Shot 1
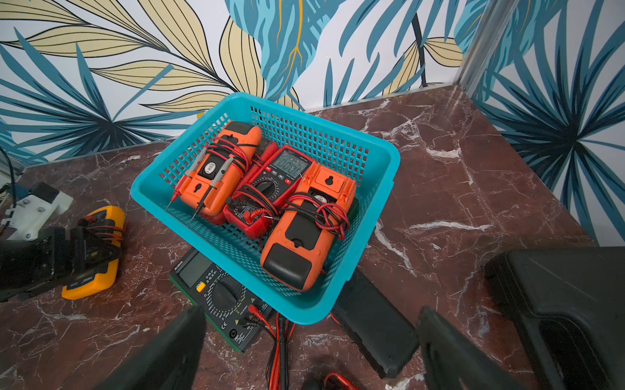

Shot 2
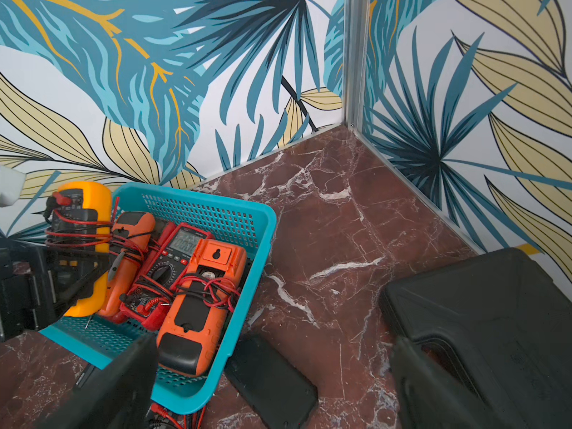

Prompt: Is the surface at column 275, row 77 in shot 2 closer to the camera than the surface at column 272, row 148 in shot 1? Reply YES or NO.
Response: NO.

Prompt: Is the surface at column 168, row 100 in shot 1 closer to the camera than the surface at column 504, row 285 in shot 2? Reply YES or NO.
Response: NO.

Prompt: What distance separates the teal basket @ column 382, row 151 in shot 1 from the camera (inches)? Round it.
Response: 13

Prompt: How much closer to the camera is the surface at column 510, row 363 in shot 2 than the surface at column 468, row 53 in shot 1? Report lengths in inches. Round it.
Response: 10

